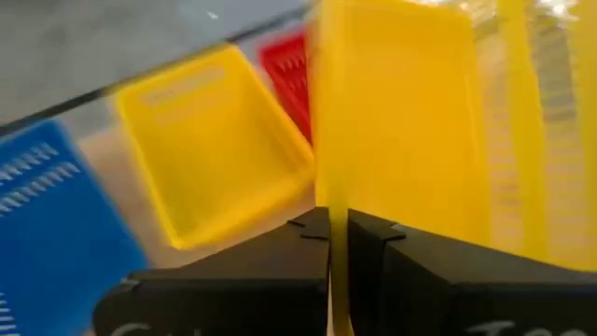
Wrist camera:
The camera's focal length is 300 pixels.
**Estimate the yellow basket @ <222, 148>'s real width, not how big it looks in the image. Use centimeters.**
11.7 centimeters

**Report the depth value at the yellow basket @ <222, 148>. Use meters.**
0.284 meters

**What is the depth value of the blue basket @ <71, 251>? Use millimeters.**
236 millimeters

